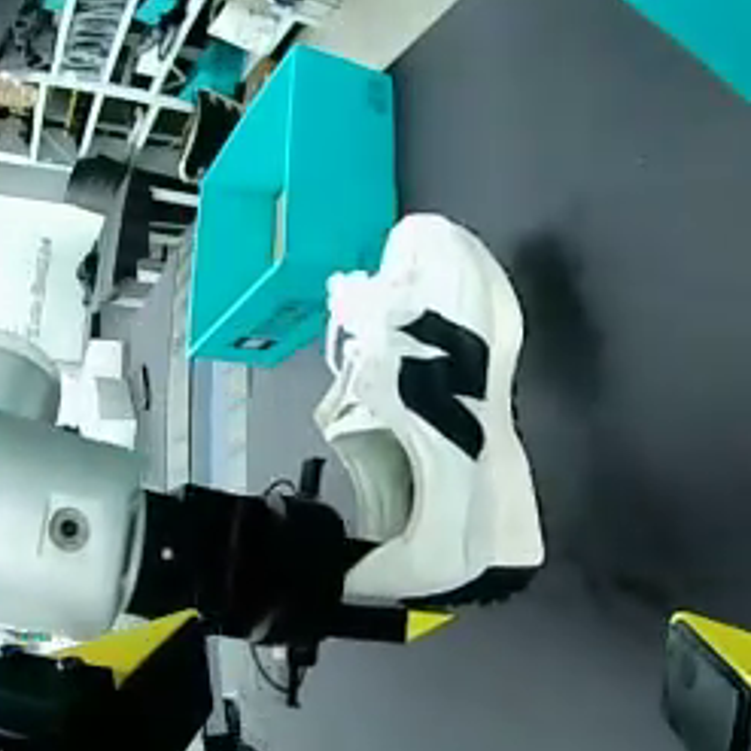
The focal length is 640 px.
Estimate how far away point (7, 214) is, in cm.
403.7
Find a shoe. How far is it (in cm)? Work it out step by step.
Pixel: (424, 342)
Endpoints: (317, 419), (511, 401)
Size in the image = sqrt((511 - 317)**2 + (419 - 401)**2) = 195 px
Actual size ~ 12.4 cm
Distance = focal length * actual size / size in the image = 640 * 12.4 / 195 = 40.7 cm
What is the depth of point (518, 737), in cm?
48.4
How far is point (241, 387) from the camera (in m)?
1.085
